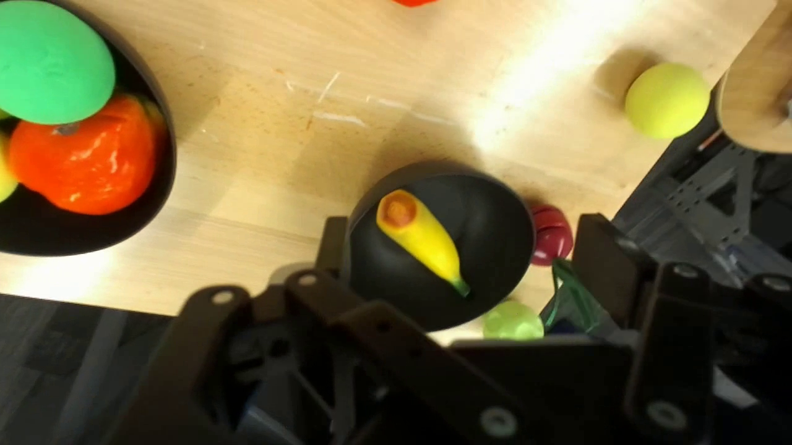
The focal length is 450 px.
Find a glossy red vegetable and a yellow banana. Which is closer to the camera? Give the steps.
Glossy red vegetable: at (83, 158), depth ~ 26.6 cm
Yellow banana: at (426, 238), depth ~ 36.4 cm
Comparison: 26.6 < 36.4
Closer: glossy red vegetable
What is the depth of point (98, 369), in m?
1.06
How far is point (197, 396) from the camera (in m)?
0.08
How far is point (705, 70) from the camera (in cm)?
40.3
